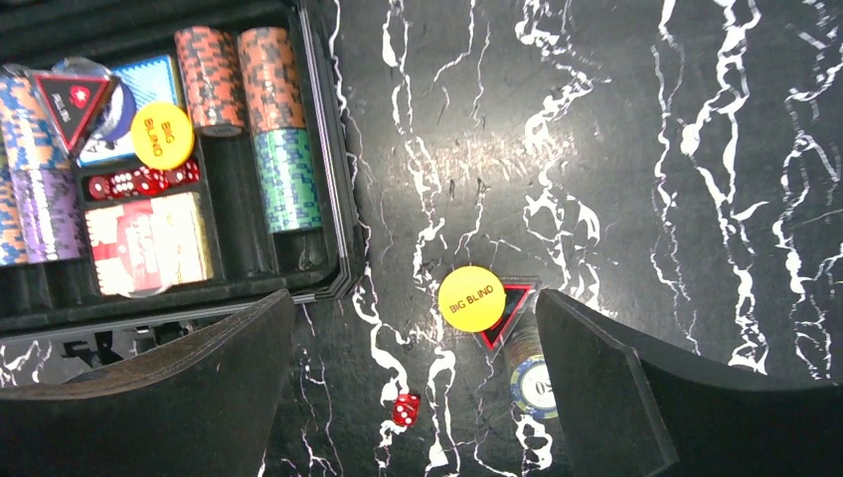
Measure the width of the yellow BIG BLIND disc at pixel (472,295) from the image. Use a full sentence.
The yellow BIG BLIND disc at pixel (472,295) has a width of 4.7cm.
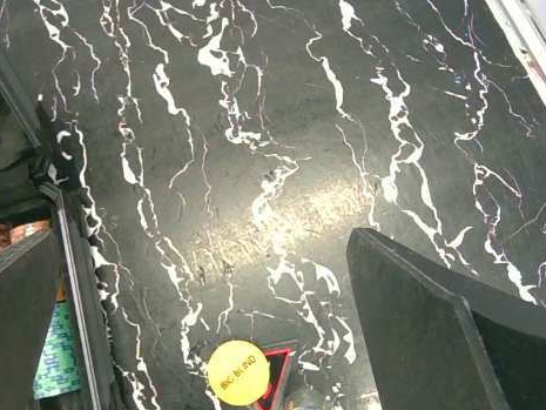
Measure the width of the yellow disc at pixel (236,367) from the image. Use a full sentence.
The yellow disc at pixel (236,367) has a width of 4.9cm.
